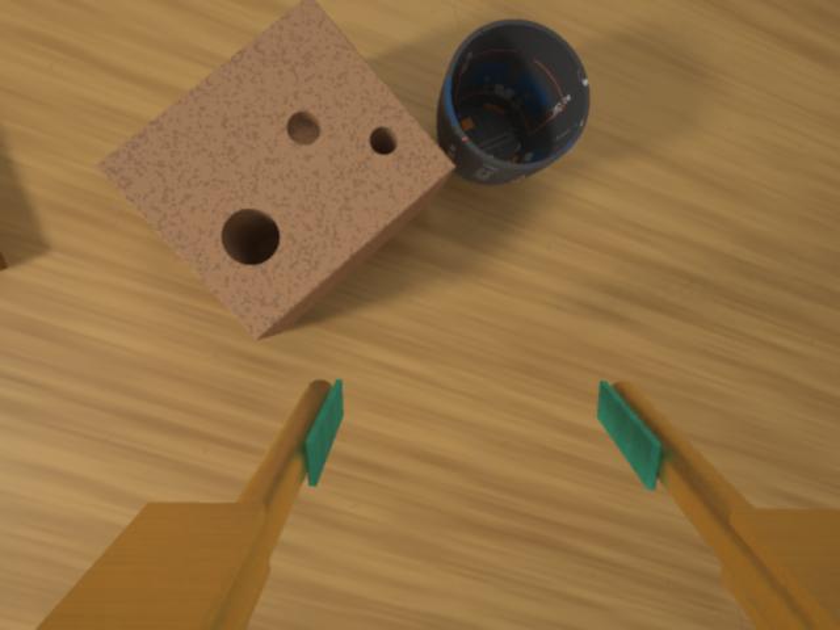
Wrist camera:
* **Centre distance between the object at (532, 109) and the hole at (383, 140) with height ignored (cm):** 5
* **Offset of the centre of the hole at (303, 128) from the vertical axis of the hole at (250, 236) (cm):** 4
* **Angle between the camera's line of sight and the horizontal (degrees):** 82
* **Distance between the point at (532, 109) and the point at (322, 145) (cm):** 9
